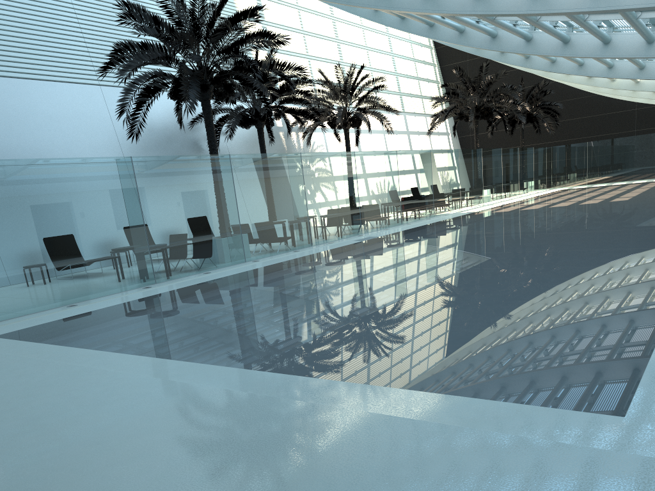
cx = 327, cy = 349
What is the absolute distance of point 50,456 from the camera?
3.82 meters

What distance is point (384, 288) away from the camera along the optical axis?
29.1 feet

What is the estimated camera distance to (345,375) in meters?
4.92

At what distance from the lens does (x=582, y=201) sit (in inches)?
894

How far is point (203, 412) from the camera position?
4.31 m

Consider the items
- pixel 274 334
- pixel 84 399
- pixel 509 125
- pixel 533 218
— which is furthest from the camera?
pixel 509 125

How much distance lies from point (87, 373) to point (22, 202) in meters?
5.64

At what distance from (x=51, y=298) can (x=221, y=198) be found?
193 inches

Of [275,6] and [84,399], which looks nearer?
[84,399]

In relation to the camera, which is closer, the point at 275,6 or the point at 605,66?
the point at 605,66

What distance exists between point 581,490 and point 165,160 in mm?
11558

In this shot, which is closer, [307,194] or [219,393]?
[219,393]

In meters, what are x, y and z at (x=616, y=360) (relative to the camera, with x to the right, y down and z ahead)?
(2.34, 0.09, 4.52)

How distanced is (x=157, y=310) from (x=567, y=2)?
26.7 feet

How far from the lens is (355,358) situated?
17.7 feet

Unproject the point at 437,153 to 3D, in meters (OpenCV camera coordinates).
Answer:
(4.52, -8.04, 22.85)

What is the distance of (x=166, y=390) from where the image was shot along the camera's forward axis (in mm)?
4919

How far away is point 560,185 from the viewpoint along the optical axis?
120 ft

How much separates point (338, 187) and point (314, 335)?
1200 cm

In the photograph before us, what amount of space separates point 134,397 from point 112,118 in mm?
16879

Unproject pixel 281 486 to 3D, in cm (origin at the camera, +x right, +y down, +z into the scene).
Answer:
(-25, 76, 307)

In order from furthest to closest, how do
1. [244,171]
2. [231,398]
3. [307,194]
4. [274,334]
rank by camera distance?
[307,194], [244,171], [274,334], [231,398]

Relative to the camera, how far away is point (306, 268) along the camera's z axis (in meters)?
12.2
